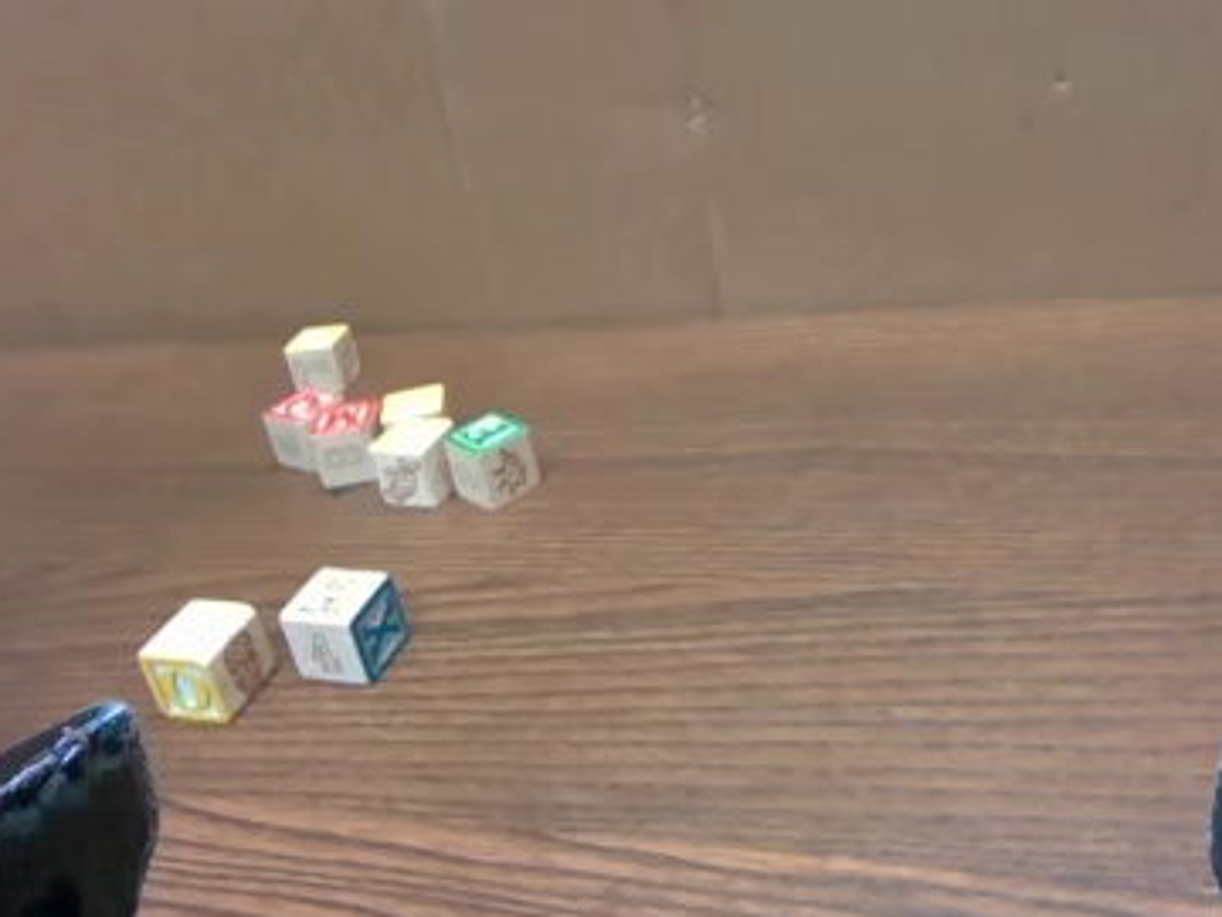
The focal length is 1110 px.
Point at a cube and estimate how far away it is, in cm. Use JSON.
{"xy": [487, 450], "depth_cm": 48.9}
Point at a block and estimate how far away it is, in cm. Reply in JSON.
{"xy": [205, 657], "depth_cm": 38.5}
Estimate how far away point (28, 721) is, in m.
0.412
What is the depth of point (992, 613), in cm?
38.4
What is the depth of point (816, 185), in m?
0.606
